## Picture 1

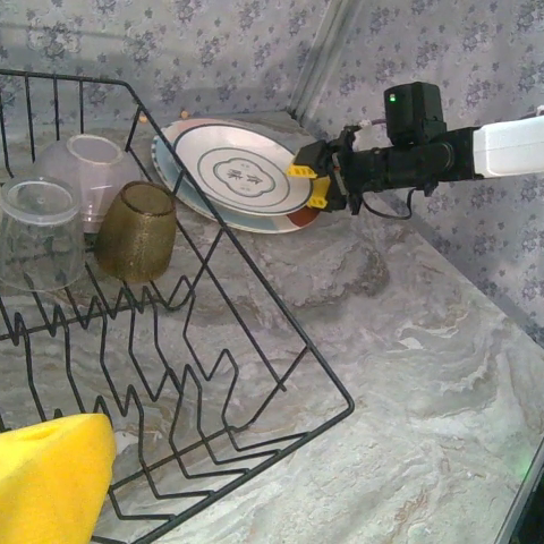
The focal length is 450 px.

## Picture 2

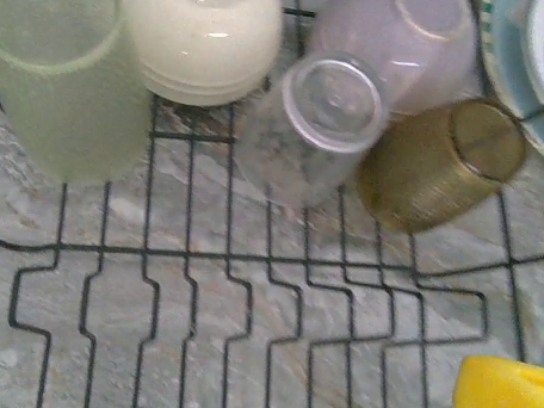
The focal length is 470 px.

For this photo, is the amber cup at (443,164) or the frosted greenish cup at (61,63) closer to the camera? frosted greenish cup
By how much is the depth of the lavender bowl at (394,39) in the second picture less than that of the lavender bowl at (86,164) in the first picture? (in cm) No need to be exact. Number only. 15
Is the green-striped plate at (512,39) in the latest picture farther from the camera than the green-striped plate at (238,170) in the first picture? No.
